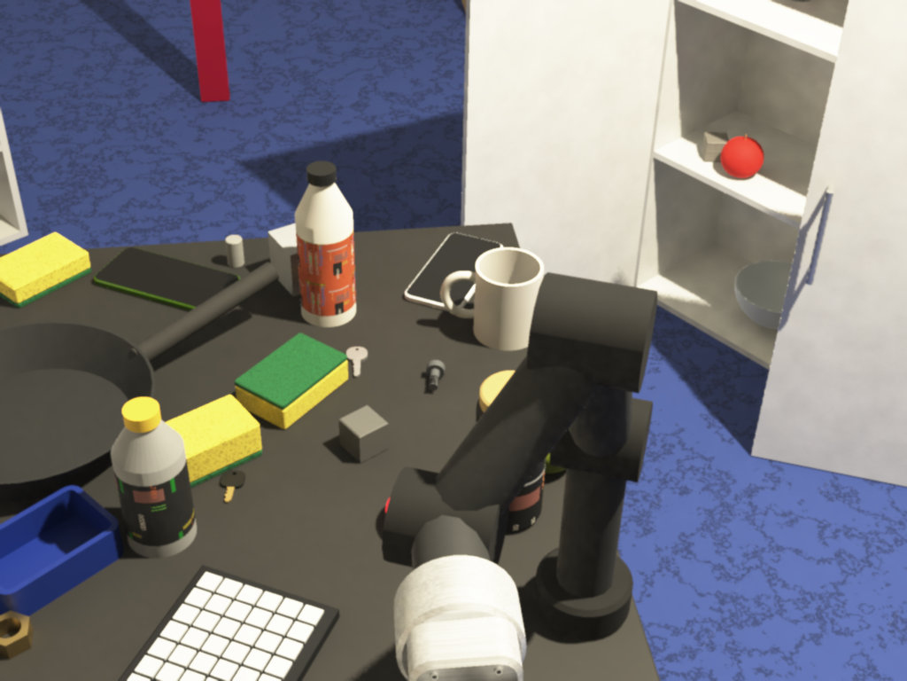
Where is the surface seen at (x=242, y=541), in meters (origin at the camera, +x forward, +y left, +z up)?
(1.143, 0.189, -0.179)

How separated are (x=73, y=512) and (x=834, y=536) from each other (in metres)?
1.31

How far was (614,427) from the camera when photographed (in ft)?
2.90

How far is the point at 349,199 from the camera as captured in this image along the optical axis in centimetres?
283.0

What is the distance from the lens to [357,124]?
310.5cm

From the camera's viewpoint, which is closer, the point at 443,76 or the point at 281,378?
the point at 281,378

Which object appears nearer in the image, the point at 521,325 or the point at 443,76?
the point at 521,325

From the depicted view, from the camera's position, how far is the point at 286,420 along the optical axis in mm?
1256

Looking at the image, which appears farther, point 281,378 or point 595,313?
point 281,378

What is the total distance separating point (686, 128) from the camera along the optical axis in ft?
7.91

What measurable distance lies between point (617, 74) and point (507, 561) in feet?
4.30

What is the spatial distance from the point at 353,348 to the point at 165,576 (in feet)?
1.14

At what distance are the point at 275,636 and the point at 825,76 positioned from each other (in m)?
1.68

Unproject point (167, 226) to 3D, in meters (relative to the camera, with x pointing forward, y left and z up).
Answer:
(2.733, 0.609, 0.243)

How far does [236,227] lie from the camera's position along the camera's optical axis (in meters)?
2.73

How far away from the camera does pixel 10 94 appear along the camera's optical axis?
3198 millimetres

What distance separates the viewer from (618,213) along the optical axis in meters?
2.43
